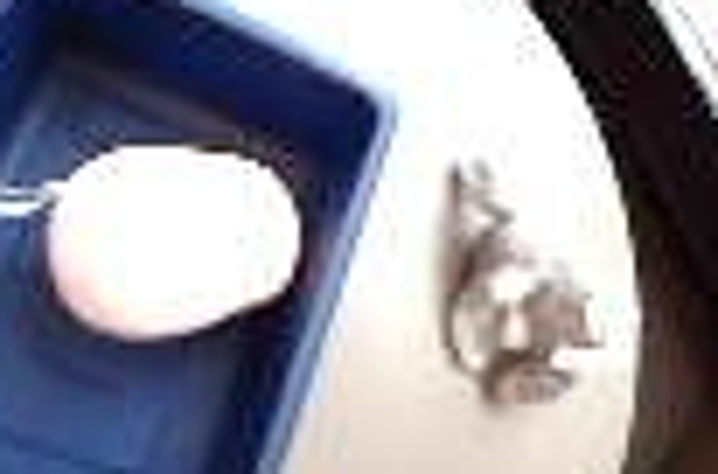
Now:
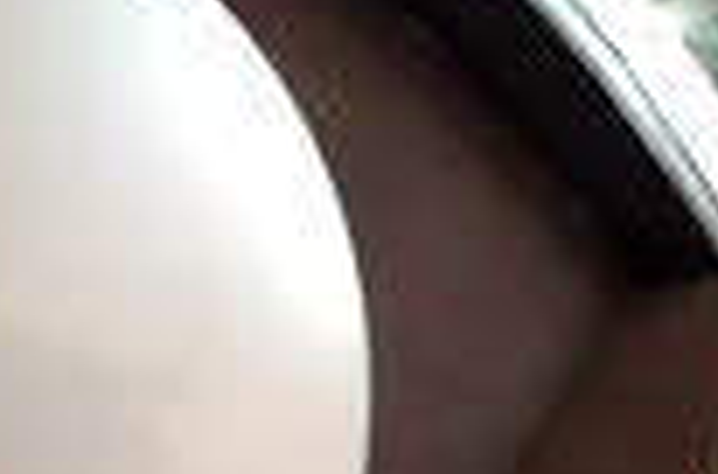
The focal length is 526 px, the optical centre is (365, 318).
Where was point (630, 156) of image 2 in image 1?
out of view
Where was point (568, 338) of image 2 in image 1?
[671, 426]
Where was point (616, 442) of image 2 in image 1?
out of view
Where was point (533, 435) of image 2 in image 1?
out of view
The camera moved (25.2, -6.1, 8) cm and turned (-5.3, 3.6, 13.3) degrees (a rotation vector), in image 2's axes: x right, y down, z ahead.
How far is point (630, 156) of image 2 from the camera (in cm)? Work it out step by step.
In image 1: out of view, so can't triangulate
Depth by eye ≈ 104.0 cm
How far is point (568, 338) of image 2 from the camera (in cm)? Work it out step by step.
In image 1: (671, 426)
Lens distortion: too large to triangulate
Depth by eye ≈ 116.9 cm
